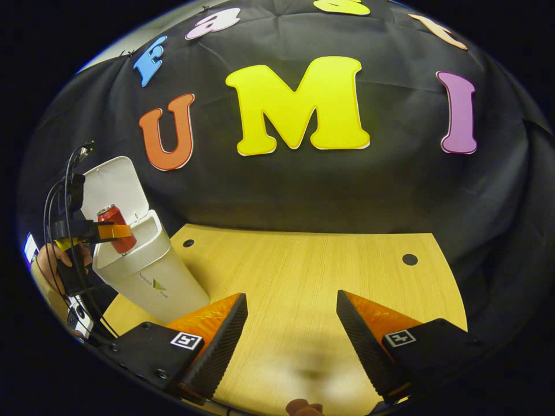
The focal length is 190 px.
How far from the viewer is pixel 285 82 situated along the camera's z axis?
14.58 inches

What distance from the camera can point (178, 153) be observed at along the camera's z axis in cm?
59.7

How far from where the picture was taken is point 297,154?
1.561 feet

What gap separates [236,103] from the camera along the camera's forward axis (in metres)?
0.44

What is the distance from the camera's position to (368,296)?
15.53 inches

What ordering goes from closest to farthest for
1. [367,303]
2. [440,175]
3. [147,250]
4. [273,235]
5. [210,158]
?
1. [367,303]
2. [147,250]
3. [440,175]
4. [210,158]
5. [273,235]

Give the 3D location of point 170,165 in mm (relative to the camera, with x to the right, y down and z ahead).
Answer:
(-427, -193, 635)

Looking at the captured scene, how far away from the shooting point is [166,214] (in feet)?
2.68

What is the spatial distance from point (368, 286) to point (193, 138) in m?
0.75

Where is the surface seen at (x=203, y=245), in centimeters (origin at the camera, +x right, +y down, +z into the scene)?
(-30.7, 17.2, 71.0)

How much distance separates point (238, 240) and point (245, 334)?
0.41 metres

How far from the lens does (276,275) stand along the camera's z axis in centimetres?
52.7

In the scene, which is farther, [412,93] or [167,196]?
[167,196]

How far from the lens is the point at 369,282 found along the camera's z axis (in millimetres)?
437

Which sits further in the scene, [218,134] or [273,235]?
[273,235]

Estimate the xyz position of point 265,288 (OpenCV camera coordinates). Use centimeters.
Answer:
(-3.8, 25.8, 48.5)

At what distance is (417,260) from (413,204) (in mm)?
209

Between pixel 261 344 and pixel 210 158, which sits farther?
pixel 210 158

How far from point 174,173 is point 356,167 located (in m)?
0.65

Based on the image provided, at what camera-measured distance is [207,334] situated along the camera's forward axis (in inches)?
3.01

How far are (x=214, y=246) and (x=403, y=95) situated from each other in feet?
2.76

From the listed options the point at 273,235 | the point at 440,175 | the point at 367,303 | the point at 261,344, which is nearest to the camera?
the point at 367,303

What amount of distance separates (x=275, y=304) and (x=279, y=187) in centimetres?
38.0
